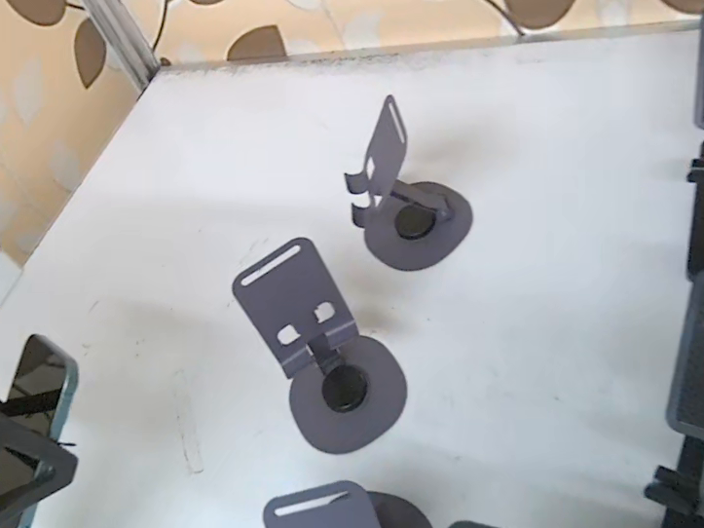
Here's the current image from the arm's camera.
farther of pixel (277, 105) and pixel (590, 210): Pixel (277, 105).
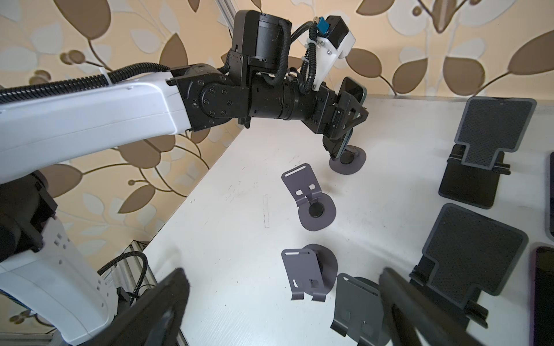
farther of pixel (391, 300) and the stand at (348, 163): The stand at (348, 163).
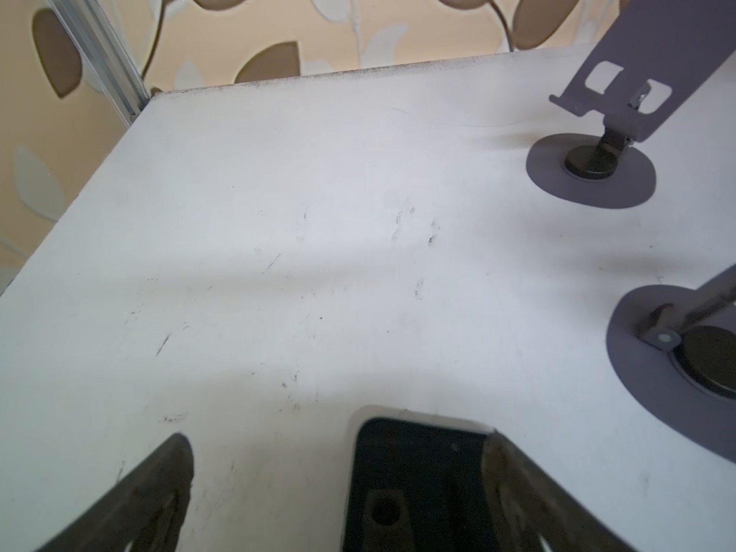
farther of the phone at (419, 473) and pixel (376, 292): Pixel (376, 292).
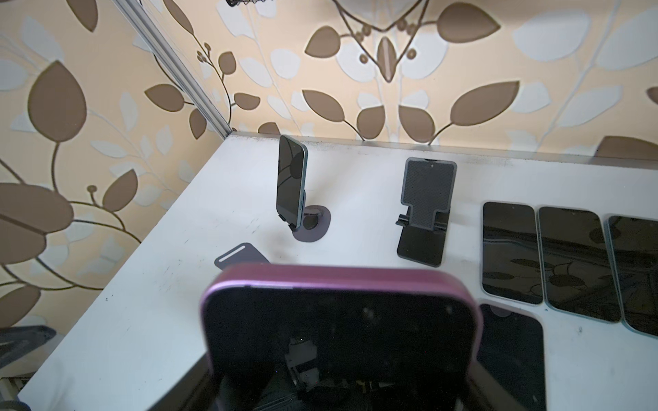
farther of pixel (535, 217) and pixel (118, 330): Pixel (118, 330).
